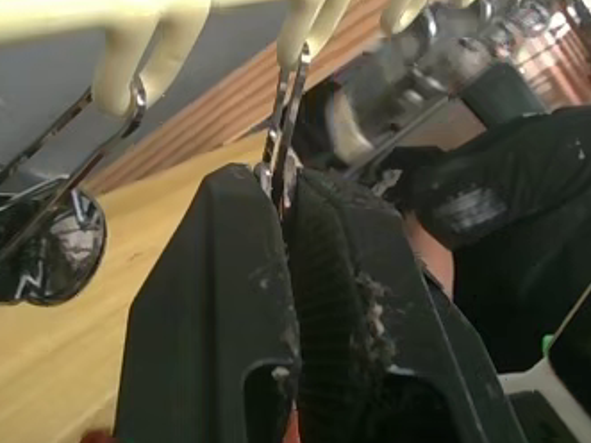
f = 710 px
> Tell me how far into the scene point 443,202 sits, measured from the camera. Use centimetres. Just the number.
95
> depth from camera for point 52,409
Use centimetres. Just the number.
33
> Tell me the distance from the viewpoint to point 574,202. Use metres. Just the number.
0.92
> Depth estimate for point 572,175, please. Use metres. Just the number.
0.92
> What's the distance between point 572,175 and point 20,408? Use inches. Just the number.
31
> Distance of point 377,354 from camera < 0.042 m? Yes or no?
no
